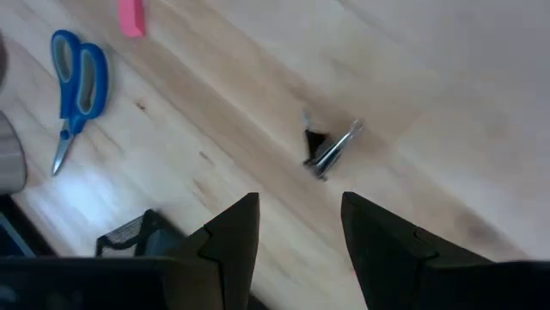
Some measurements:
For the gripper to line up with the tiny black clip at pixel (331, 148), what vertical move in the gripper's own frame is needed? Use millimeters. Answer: Looking through the wrist camera, the vertical separation between the gripper's forward line and the tiny black clip at pixel (331, 148) is 11mm up.
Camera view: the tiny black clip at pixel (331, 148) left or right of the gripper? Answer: Aligning the TCP with the tiny black clip at pixel (331, 148) requires a shift to the right.
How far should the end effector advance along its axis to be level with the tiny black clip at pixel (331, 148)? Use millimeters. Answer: For the fingertips to be even with the tiny black clip at pixel (331, 148), the arm must advance 41mm.
